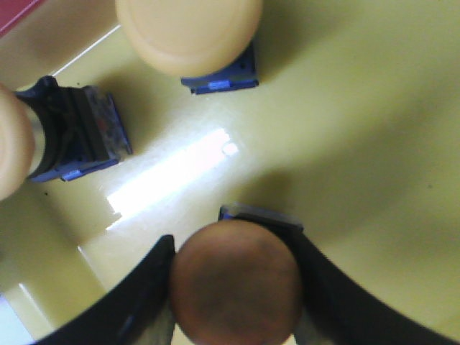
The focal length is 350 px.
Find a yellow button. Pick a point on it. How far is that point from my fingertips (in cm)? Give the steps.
Where the fingertips would meet: at (236, 261), depth ≈ 11.7 cm
Yellow button: at (184, 37), depth ≈ 9.4 cm
Forward = object depth − fingertip depth = 9.4 − 11.7 = -2.3 cm
Right of the fingertips ≈ -1.4 cm
Down from the fingertips ≈ -6.5 cm
Distance = √(forward² + right² + down²) = √((-2.3)² + (-1.4)² + (-6.5)²) = 7.0 cm
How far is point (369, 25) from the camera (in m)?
0.158
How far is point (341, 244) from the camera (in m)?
0.170
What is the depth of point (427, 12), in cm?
15.4
